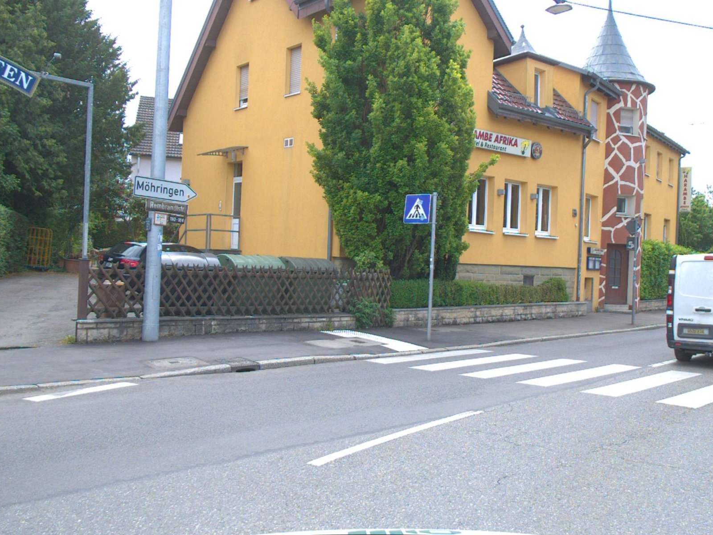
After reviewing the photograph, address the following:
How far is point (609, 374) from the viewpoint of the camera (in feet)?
37.0

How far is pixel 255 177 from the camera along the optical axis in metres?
21.6

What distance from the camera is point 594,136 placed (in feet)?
78.7

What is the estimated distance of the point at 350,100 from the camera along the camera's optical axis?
16.8 meters

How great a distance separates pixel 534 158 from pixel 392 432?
17.2 meters

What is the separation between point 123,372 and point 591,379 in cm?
683

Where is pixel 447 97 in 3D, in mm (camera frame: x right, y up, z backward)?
(2064, 3675, -16274)

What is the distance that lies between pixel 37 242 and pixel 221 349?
1844cm

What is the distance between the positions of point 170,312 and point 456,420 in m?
6.88

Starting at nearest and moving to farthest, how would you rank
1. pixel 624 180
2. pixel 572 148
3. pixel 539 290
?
pixel 539 290 < pixel 572 148 < pixel 624 180

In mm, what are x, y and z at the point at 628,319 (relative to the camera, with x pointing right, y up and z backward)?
(8929, -1619, -23518)

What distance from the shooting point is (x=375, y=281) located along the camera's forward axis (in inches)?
647

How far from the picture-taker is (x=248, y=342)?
12873 millimetres

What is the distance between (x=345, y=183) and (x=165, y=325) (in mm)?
6223

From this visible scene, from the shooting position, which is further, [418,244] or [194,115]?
[194,115]

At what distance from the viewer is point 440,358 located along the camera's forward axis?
1300 centimetres

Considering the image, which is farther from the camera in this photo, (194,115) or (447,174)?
(194,115)

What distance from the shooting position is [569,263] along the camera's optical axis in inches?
952

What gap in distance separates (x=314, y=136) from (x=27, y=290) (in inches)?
344

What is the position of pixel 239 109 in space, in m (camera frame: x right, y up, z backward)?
(-3.67, 4.69, -22.53)

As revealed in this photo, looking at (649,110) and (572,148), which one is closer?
(572,148)

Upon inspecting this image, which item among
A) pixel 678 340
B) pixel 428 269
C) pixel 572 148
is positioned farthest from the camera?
pixel 572 148

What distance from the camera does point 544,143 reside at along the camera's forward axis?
910 inches
